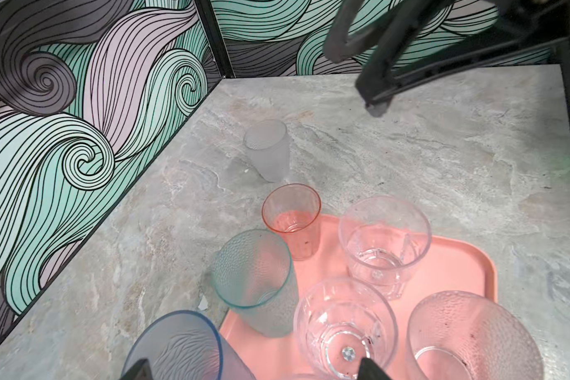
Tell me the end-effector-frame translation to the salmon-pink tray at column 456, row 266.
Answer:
The gripper should go 0.24 m to the right, 0.12 m down and 0.20 m forward.
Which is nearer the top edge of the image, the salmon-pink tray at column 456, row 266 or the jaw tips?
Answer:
The salmon-pink tray at column 456, row 266 is nearer the top of the image than the jaw tips.
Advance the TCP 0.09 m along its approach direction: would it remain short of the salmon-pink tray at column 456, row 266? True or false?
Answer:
true
